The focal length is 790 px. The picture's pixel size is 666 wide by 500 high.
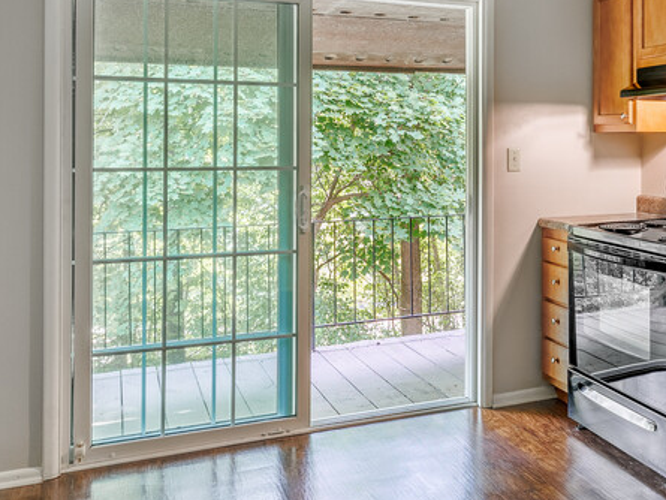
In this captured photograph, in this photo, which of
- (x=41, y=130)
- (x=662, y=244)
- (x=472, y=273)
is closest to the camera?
(x=662, y=244)

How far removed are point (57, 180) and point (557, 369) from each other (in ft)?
7.64

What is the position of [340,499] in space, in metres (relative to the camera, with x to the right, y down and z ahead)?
(0.06, 0.90, 3.10)

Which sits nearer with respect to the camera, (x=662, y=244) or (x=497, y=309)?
(x=662, y=244)

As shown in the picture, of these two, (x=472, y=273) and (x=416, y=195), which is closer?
(x=472, y=273)

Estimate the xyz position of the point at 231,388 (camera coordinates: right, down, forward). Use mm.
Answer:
(-402, 582, 3727)

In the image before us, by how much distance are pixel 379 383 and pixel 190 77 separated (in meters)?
2.05

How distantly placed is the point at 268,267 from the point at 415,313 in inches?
105

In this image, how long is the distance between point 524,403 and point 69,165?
2.33 metres

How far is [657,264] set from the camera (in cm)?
285

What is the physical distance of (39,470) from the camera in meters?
3.49

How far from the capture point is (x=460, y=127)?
6176mm

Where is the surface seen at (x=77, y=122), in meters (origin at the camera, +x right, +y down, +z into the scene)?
(-0.97, -0.52, 3.39)

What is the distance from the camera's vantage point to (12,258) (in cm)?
337

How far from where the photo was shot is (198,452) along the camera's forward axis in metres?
3.68

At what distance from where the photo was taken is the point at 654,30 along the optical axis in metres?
3.35

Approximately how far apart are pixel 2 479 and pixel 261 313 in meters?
1.08

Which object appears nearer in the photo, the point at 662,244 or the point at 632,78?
the point at 662,244

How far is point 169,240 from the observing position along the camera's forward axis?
3.55 m

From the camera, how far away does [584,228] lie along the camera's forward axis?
3396 millimetres

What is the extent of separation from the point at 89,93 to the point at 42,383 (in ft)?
3.69

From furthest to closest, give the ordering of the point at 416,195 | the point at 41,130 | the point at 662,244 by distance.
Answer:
the point at 416,195 → the point at 41,130 → the point at 662,244

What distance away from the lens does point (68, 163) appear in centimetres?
339
